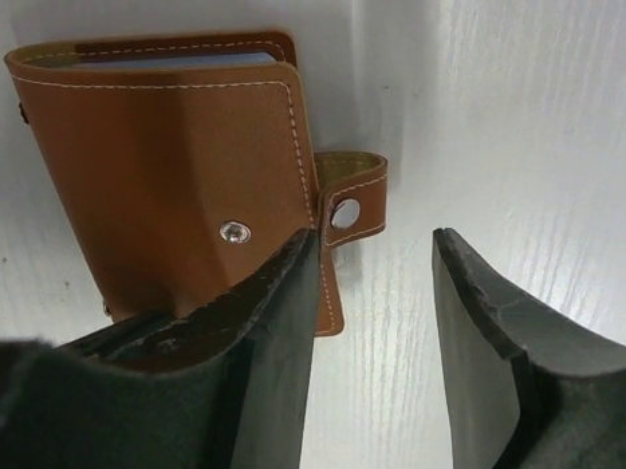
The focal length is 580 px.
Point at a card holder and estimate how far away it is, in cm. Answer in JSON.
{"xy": [164, 114], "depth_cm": 13.9}
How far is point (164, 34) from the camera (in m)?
0.154
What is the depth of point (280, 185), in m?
0.152
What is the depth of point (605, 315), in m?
0.228
